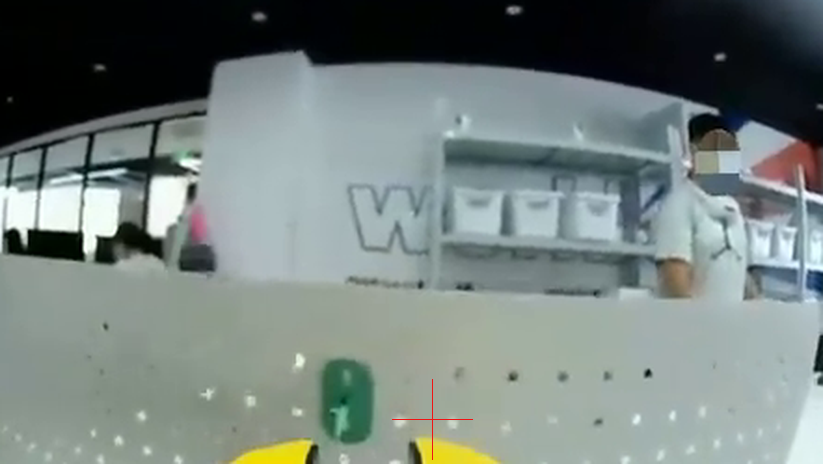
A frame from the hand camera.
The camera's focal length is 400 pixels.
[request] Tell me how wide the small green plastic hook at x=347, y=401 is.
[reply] Probably around 2.6 cm.
